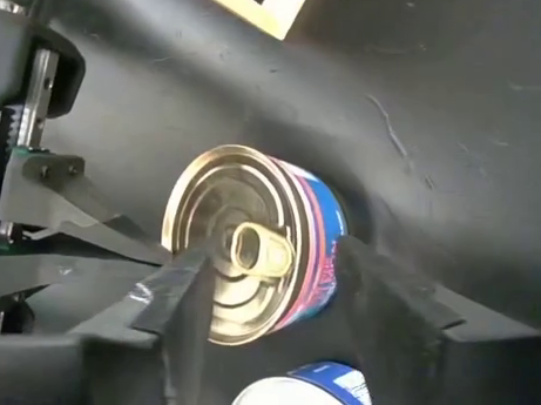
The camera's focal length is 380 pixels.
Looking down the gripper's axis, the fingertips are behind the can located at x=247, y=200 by 0.053 meters.
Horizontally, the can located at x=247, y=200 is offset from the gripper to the left.
